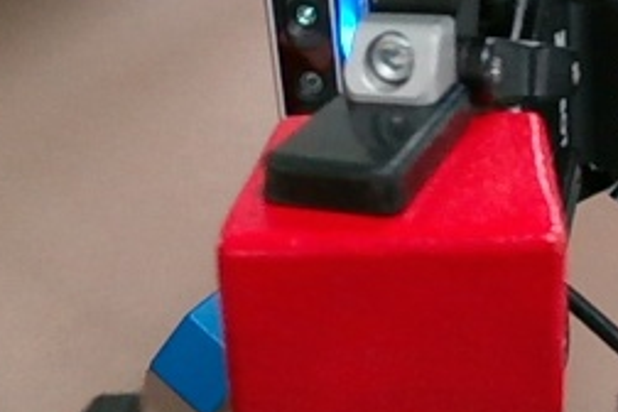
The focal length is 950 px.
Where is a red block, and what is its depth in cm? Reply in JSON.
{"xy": [393, 344], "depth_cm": 15.2}
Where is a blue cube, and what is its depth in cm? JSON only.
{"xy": [192, 361], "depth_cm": 58.8}
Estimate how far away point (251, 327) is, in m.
0.152
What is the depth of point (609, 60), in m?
0.296
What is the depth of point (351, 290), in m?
0.149
